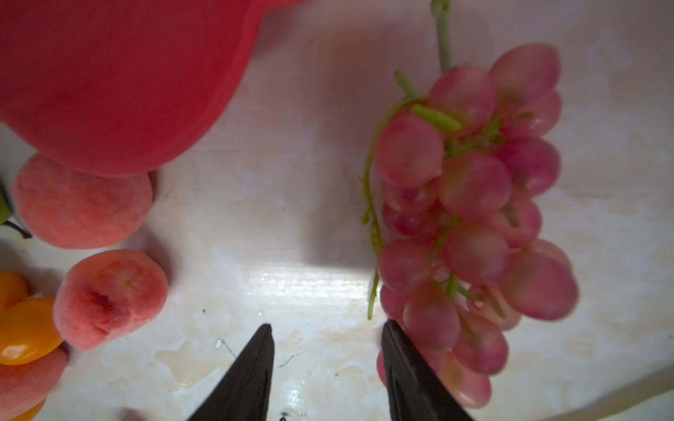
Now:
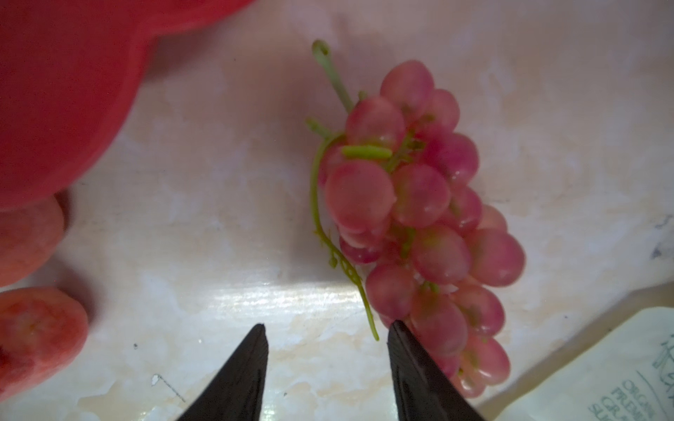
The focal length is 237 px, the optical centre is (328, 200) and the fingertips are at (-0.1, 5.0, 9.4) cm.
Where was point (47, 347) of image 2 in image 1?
[140, 302]
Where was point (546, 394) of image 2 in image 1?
out of view
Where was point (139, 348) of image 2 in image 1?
[207, 314]
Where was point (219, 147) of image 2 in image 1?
[290, 129]
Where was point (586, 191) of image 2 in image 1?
out of view
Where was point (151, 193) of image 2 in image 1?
[225, 171]
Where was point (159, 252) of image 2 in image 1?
[229, 227]
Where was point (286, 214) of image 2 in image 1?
[350, 198]
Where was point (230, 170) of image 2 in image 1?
[298, 152]
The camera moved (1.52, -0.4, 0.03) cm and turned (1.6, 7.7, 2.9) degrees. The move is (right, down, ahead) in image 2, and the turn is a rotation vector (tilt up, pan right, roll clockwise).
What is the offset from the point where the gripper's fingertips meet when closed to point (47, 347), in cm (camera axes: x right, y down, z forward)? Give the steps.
Same point in image 1: (140, 302)
Lens distortion: small
Without the rotation = (140, 302) rotated by (-1.6, -7.7, -2.9) degrees = (85, 336)
Disparity in x = 85 - 47 = 38 px
Pixels from centre = 85 - 328 = -243 px
Depth = (focal length · move right - pixels from centre · move ahead) / disparity = (237 · 1.52 - (-243) · 0.03) / 38 = (360.24 - (-7.29)) / 38 = 367.53 / 38 = 9.7 cm
Right of the camera ≈ -11.5 cm
Down from the camera ≈ 5.7 cm
From the fingertips = (right, down, depth) - fingertips = (-11.5, 5.7, 9.7) - (-0.1, 5.0, 9.4) = (-11.4, 0.7, 0.3) cm
Between the fingers? no
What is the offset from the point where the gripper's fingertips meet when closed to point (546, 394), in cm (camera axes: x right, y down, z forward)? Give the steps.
Same point in image 1: out of view, so can't triangulate
Depth ≈ 11.9 cm
Right of the camera ≈ 11.0 cm
Down from the camera ≈ 9.2 cm
From the fingertips = (right, down, depth) - fingertips = (11.0, 9.2, 11.9) - (-0.1, 5.0, 9.4) = (11.1, 4.2, 2.5) cm
Between the fingers? no
